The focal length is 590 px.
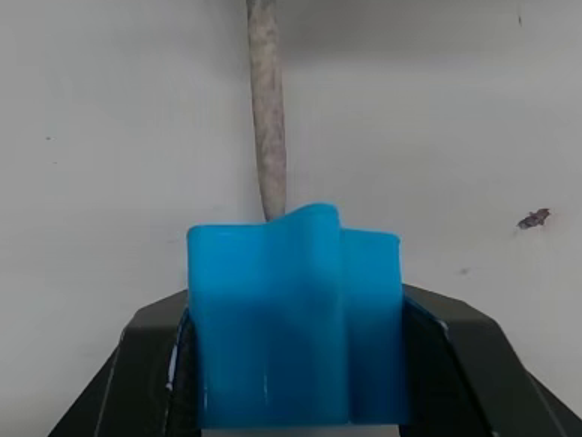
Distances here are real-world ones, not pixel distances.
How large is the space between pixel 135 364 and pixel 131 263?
3.8cm

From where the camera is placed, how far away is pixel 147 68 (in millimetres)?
115

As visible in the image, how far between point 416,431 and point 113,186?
6.7 cm

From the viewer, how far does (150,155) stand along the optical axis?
11.0cm

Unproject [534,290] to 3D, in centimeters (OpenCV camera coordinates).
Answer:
(4.5, 1.4, 11.3)

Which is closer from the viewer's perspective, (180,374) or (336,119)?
(180,374)

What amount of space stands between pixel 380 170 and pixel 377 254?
0.101 ft

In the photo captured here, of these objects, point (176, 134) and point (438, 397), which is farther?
point (176, 134)

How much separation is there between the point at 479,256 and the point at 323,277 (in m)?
0.046

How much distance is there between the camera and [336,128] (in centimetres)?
11.4

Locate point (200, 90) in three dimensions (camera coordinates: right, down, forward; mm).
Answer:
(-18, -25, 115)

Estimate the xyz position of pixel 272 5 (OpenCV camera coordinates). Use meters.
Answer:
(-0.003, -0.037, 0.106)

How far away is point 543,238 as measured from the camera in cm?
11.8

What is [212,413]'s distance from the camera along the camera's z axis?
78mm

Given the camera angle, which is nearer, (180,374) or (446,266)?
(180,374)

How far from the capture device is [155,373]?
6.7cm

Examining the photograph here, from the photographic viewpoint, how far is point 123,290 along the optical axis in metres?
0.101

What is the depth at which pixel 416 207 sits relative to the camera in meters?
0.114

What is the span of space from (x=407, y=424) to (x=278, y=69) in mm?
63

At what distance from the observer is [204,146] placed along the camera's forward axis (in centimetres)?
11.1

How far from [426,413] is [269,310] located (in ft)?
0.081
